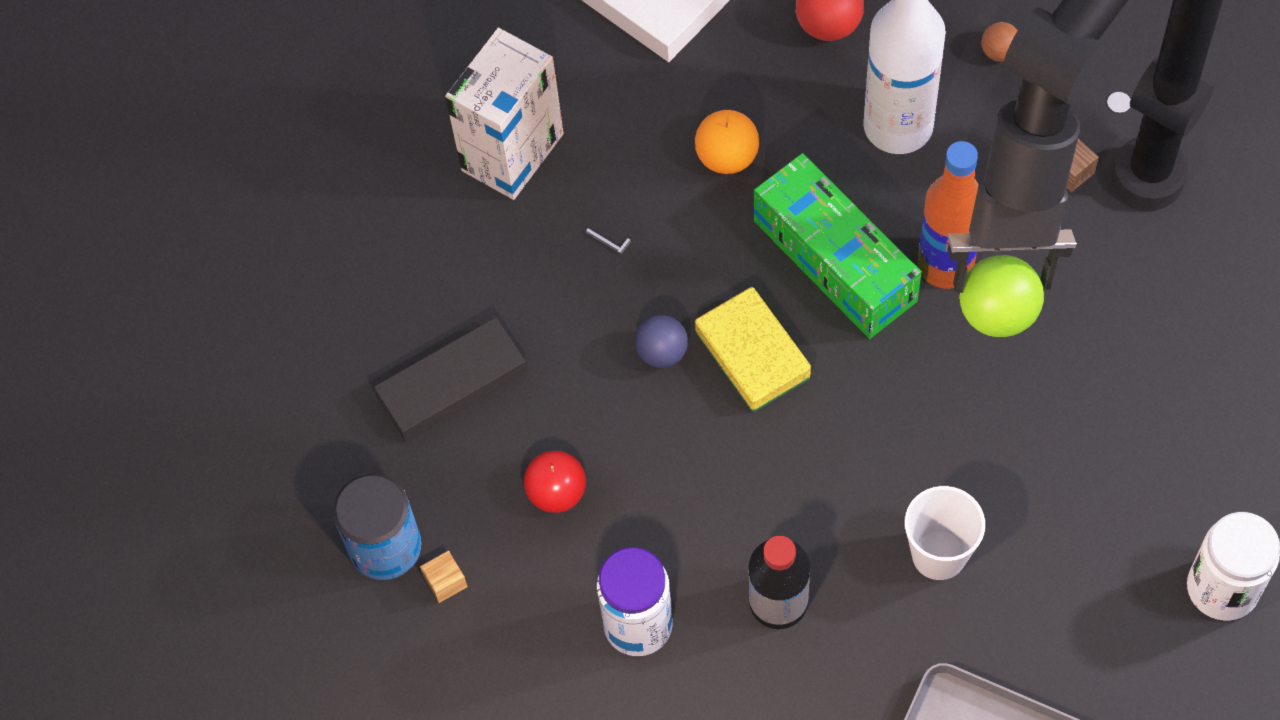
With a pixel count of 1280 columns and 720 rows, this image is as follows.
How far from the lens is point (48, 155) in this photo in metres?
2.731

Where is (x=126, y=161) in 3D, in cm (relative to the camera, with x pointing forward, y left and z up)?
(272.4, 56.3, 21.8)

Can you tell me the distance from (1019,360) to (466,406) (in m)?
0.576

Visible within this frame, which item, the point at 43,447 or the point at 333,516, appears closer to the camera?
the point at 333,516

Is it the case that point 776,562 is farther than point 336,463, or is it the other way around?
point 336,463

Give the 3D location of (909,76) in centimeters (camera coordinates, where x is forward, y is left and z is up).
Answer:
(254.2, -27.6, 29.0)

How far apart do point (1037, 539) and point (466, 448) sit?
1.931ft

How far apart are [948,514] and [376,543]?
0.565 m

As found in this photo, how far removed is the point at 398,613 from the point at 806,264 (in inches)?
22.03

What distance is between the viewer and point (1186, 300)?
259.8 centimetres

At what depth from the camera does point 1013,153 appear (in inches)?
83.41

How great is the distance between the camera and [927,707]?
2421 mm

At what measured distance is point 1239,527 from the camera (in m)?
2.358

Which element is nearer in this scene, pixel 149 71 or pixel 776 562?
pixel 776 562

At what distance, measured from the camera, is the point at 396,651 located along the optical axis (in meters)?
2.472

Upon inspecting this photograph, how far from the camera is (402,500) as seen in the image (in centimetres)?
242.1

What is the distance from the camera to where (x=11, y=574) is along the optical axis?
252.4cm

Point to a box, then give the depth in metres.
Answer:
[505, 113], 2.544 metres
